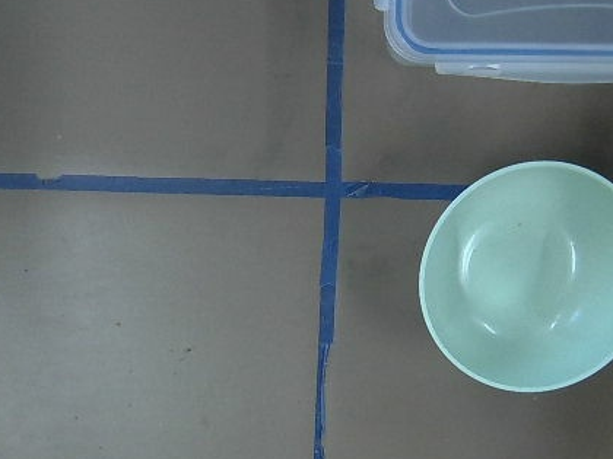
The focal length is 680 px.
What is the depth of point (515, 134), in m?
0.43
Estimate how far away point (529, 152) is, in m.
0.43
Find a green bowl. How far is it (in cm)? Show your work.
Position in the image: (537, 263)
Edges: (536, 162), (536, 391)
Span in the image = 391 - 162 = 229 px
Actual span ≈ 13.3 cm
Depth = focal length × actual span / span in the image = 680 × 13.3 / 229 = 39.5 cm
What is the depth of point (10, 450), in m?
0.48
